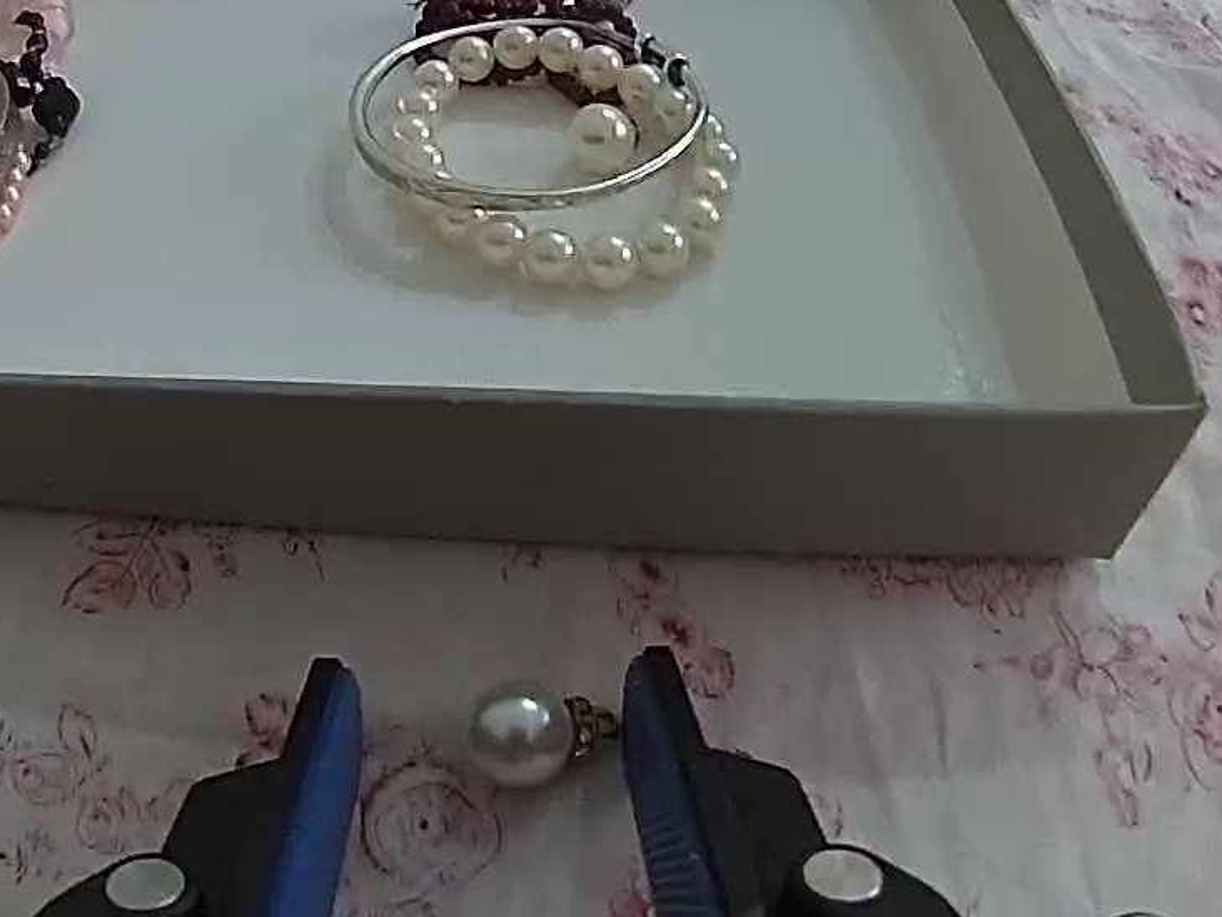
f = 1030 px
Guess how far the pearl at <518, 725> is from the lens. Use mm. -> 119 mm.
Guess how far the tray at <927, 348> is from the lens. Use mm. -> 164 mm.
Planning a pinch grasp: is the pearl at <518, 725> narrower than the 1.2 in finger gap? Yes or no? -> Yes.
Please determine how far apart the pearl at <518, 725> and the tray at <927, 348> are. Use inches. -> 3.8 in.
